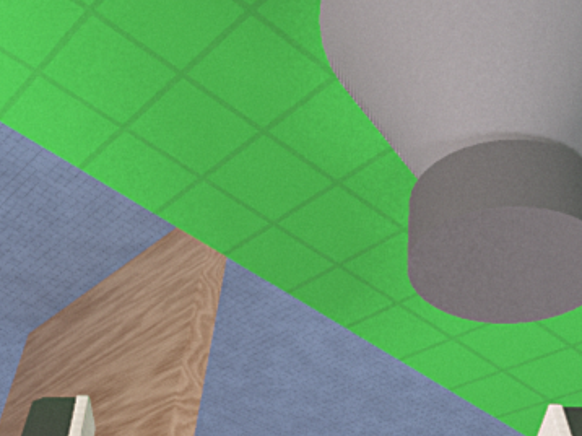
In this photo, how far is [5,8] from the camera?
35.3 centimetres

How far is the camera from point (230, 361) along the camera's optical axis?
193.4 cm

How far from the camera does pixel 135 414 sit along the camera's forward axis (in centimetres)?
131.5

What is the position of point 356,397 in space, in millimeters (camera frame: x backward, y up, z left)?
(-1999, -419, -153)

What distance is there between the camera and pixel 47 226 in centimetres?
160.8

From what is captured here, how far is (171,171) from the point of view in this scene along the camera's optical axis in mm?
422

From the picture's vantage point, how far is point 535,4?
0.460 ft

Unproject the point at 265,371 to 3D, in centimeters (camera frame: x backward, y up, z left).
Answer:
(-195.1, -35.2, 5.8)

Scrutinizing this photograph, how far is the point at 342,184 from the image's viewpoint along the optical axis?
16.41 inches

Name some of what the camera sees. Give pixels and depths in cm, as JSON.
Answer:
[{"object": "bottle", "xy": [501, 62], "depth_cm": 13.9}]

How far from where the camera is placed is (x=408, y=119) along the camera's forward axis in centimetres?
14.9
